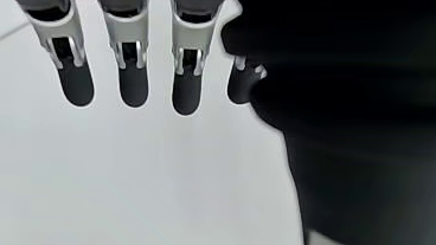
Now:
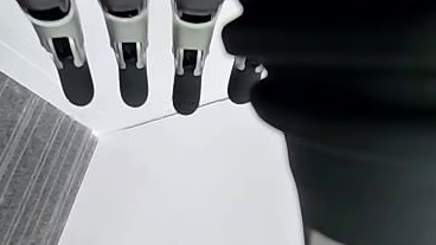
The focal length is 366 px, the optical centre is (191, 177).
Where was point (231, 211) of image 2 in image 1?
[77, 137]
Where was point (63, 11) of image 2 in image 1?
on the gripper
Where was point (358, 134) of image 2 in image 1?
on the gripper
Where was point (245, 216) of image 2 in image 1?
[92, 138]
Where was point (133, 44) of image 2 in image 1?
on the gripper
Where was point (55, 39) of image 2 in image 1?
on the gripper
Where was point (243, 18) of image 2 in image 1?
on the gripper
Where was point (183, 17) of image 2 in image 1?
on the gripper
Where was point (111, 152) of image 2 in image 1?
out of view
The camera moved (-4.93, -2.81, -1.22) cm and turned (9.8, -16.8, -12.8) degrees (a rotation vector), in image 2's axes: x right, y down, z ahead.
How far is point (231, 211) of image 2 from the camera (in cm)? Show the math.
Match in image 1: (77, 137)
Lens distortion: small
Corrected for the turn = (77, 137) rotated by (-9.8, 16.8, 12.8) degrees = (192, 189)
Disparity in x = 192 - 231 = -39 px
Pixels from centre = 192 - 191 = 1 px
Depth = (focal length * move right - pixels from centre * move ahead) / disparity = (366 * (-4.93) - 1 * (-1.22)) / (-39) = (-1804.38 - (-1.22)) / (-39) = -1803.16 / (-39) = 46.2 cm
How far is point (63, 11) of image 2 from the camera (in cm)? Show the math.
Match in image 1: it moves with the camera, so can't triangulate
Depth ≈ 13.2 cm
